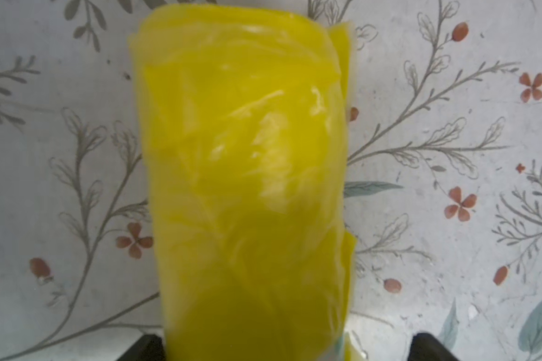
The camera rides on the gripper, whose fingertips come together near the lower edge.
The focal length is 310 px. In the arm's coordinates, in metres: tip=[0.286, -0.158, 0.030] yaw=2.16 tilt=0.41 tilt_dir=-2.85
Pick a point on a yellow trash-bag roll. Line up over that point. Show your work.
Yellow trash-bag roll: at (277, 183)
Going straight down, the gripper lands at: (294, 350)
Error right in the picture ≈ -0.007 m
Error up in the picture ≈ 0.049 m
Picture right, in the arm's axes = (cos(yaw), sin(yaw)) = (cos(2.16), sin(2.16)) = (-0.556, 0.831)
Picture up, in the arm's axes = (-sin(yaw), cos(yaw)) = (-0.831, -0.556)
Move = error right × picture right + error up × picture up = -0.007 × (-0.556, 0.831) + 0.049 × (-0.831, -0.556) = (-0.037, -0.033) m
Goal = tip + move = (0.286, -0.158) + (-0.037, -0.033) = (0.249, -0.191) m
Distance to move = √((-0.037)² + (-0.033)²) = 0.050 m
Lined up before the move (within 0.02 m)? 0.050 ≥ 0.02, so no
